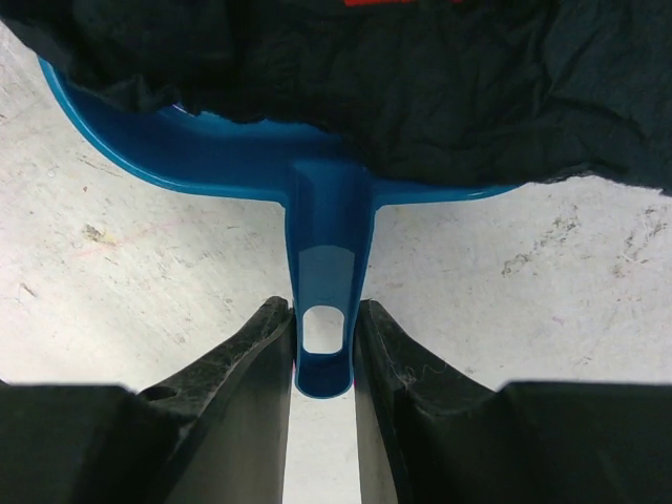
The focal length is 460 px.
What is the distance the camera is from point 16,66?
118 millimetres

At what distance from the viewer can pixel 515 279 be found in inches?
6.34

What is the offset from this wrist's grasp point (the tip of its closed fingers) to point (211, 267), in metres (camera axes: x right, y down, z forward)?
(-0.039, -0.013, 0.010)

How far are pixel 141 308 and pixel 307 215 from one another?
9.5 cm

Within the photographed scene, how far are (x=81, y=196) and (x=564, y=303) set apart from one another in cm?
17.1

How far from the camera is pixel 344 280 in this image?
0.406ft

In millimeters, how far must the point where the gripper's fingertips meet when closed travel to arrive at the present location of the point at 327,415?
89

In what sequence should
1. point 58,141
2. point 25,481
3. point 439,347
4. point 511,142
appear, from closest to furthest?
point 25,481 < point 511,142 < point 58,141 < point 439,347

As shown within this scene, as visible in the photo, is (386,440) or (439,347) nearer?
(386,440)

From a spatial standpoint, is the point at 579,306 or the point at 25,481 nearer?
the point at 25,481

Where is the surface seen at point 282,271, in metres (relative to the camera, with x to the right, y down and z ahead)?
(-0.019, 0.007, 0.161)

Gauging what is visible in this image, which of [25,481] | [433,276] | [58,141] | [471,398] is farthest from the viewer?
[433,276]

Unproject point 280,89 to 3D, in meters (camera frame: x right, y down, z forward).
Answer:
(-0.011, -0.033, 0.092)

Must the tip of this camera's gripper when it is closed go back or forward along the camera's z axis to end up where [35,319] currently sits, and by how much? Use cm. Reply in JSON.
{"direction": "forward", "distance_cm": 2.9}

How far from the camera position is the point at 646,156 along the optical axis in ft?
0.289

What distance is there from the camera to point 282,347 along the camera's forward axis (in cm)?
11.6

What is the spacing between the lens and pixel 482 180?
9.7 cm

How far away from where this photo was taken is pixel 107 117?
0.098m

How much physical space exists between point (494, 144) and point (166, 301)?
131 mm

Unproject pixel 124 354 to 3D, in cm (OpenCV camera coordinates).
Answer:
(-8.9, 4.3, 19.0)

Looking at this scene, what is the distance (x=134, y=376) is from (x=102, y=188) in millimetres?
97

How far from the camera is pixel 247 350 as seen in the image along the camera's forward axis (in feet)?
0.319

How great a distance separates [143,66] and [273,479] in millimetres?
88

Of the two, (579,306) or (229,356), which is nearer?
(229,356)

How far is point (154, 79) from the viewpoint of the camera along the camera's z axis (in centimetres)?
8.6

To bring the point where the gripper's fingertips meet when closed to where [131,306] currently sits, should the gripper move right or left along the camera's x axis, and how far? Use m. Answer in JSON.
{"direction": "left", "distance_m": 0.073}

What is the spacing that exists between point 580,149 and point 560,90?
0.039ft
